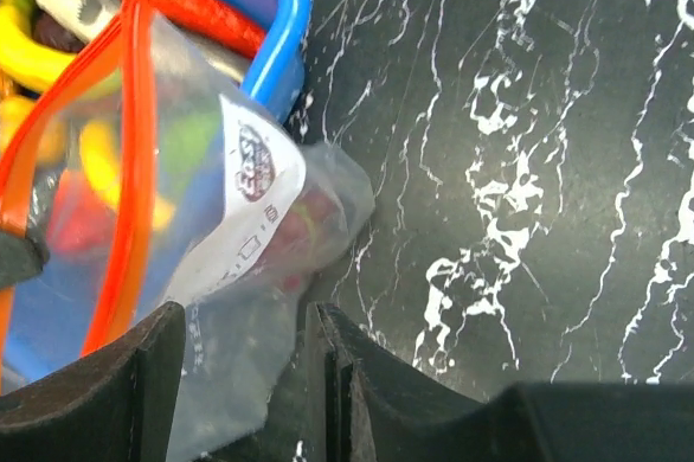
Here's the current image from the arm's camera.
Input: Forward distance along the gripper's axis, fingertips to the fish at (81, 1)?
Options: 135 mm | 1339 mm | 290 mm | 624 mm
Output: 290 mm
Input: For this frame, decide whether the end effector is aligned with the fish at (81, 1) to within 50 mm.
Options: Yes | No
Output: No
